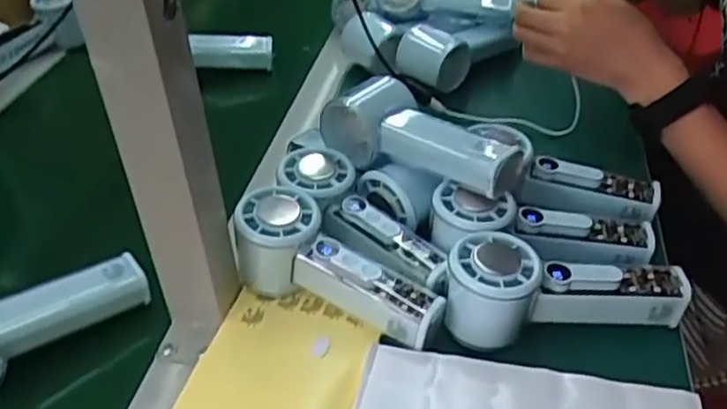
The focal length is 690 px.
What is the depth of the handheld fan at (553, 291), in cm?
45.1
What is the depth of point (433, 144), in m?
0.487
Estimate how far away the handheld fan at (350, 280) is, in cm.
46.8
